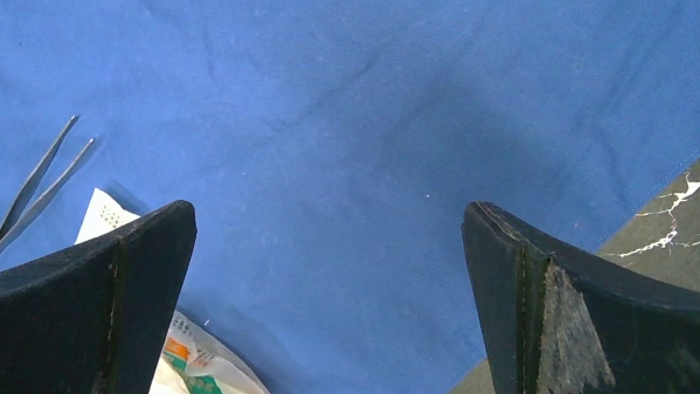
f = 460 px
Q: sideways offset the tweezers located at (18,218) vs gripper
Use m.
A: Left by 0.207 m
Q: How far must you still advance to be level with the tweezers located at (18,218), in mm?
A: 79 mm
